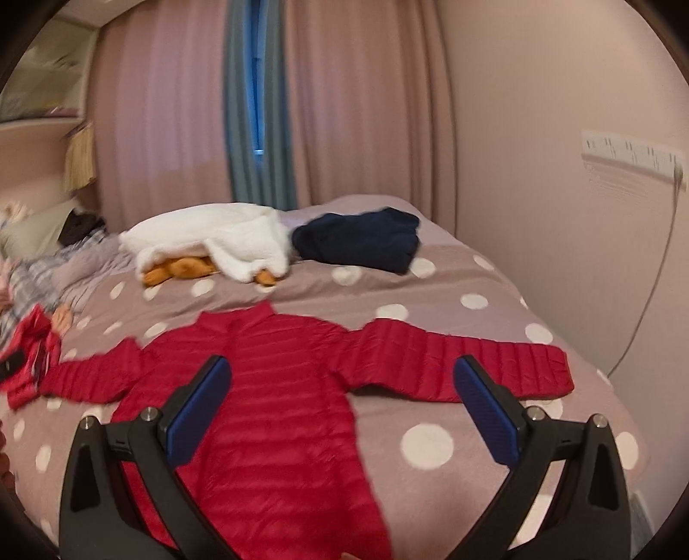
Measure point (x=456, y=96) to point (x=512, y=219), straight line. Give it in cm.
Approx. 78.8 centimeters
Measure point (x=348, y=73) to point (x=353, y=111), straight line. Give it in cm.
Approx. 23.5 centimeters
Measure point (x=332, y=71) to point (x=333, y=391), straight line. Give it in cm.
Approx. 143.1 centimeters
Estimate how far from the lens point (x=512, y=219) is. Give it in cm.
Approx. 98.5 centimeters
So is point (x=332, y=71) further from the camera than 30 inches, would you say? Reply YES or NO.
YES
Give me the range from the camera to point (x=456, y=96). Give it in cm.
Approx. 111.6 centimeters
